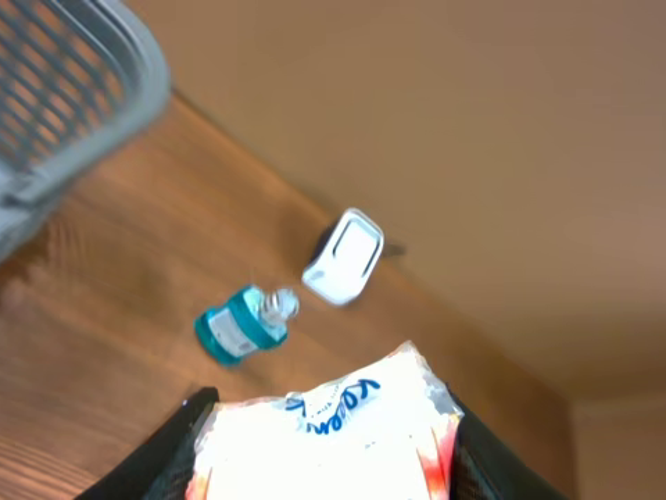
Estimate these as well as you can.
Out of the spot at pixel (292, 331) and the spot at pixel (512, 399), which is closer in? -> the spot at pixel (292, 331)
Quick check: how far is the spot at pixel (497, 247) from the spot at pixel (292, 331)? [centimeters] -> about 39.1 centimeters
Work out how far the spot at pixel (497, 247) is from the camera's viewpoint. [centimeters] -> about 79.2 centimeters
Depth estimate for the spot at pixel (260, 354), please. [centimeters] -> about 61.4 centimeters
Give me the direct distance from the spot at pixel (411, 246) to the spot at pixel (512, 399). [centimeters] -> about 41.3 centimeters
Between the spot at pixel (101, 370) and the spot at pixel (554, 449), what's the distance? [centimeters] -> about 93.8 centimeters
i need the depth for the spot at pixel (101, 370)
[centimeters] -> about 48.4 centimeters
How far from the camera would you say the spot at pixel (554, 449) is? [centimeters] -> about 98.1 centimeters
